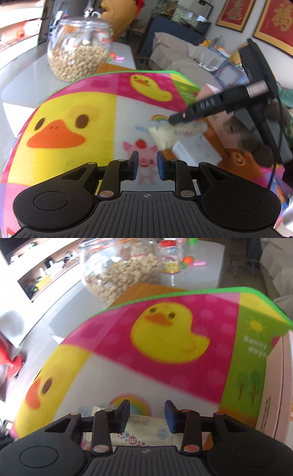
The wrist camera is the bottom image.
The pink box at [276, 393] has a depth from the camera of 11 centimeters.
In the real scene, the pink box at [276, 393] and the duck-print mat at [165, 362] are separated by 15 centimeters, point to point.
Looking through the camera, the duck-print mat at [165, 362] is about 20 centimeters away.
